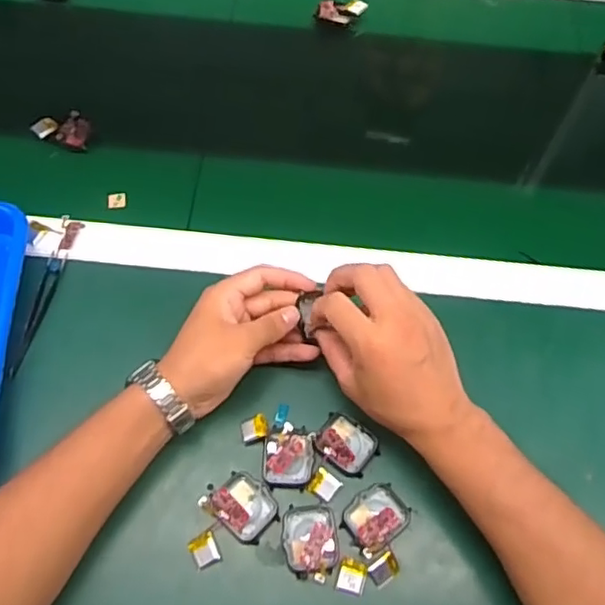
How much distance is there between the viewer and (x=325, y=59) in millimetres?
1248

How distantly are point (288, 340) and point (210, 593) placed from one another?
191mm

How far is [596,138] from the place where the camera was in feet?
2.813

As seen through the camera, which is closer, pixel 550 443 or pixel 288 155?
pixel 550 443

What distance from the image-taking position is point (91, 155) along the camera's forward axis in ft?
1.963

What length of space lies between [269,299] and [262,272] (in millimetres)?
25

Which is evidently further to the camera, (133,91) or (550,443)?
(133,91)

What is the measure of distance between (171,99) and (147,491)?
106.0cm

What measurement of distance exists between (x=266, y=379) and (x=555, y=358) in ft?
0.792

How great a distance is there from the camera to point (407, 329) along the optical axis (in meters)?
0.408

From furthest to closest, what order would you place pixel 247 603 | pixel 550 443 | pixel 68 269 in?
1. pixel 68 269
2. pixel 550 443
3. pixel 247 603

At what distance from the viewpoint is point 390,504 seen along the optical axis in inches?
17.41

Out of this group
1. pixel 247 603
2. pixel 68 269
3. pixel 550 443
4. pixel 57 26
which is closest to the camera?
pixel 247 603

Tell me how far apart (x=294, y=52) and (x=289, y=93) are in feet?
0.269

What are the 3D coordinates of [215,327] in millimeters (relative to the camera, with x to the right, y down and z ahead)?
(-63, 18, 435)

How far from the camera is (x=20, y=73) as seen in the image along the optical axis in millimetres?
1248

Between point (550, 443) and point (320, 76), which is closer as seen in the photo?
point (550, 443)

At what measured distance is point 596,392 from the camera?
1.632 ft

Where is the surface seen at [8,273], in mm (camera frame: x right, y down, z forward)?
(-239, -24, 492)

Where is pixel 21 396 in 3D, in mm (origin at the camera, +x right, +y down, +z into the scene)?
(-228, 76, 489)

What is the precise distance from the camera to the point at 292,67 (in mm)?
1272

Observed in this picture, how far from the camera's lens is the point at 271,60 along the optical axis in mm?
1276

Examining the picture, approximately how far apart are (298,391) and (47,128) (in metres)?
0.362
